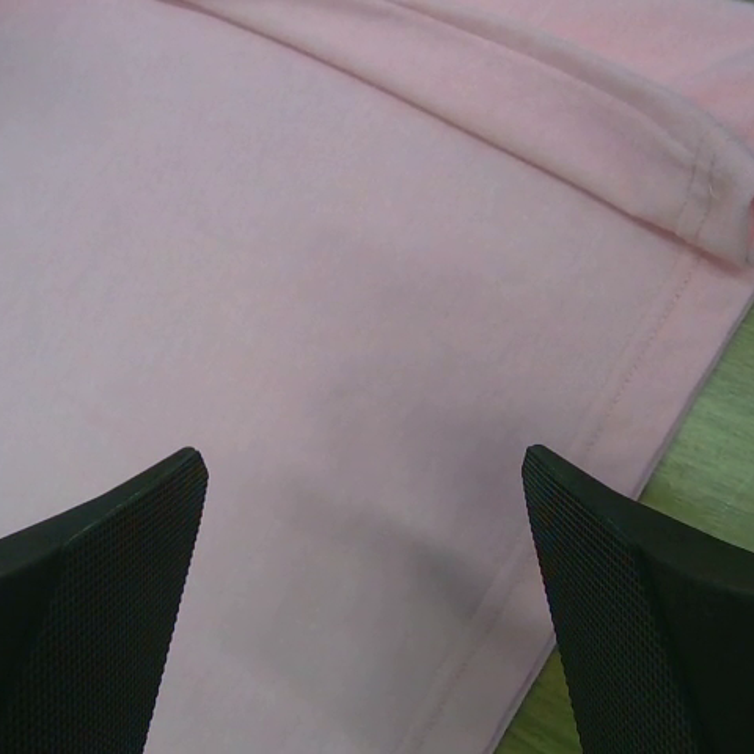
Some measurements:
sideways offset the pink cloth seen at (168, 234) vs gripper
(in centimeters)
8 left
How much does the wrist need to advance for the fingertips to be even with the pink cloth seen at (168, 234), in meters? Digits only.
0.13
